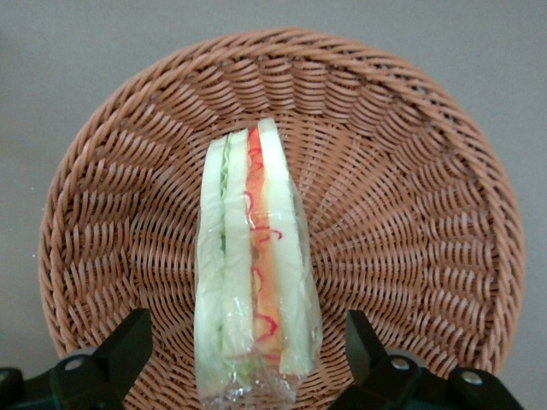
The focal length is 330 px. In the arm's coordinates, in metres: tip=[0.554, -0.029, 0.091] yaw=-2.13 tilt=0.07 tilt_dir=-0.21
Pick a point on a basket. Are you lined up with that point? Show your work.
Basket: pixel (367, 213)
Going straight down, the gripper lands at: (251, 315)
Error right in the picture ≈ 0.076 m
Error up in the picture ≈ 0.041 m
Picture right, in the arm's axes = (cos(yaw), sin(yaw)) = (cos(-2.13), sin(-2.13)) = (-0.531, -0.848)
Picture up, in the arm's axes = (-sin(yaw), cos(yaw)) = (0.848, -0.531)
Move = error right * picture right + error up * picture up = 0.076 * (-0.531, -0.848) + 0.041 * (0.848, -0.531) = (-0.006, -0.086) m
Target = tip + move = (0.554, -0.029) + (-0.006, -0.086) = (0.548, -0.115) m
Distance to move = sqrt((-0.006)^2 + (-0.086)^2) = 0.086 m
Lined up (within 0.02 m)? 0.086 >= 0.02, so no
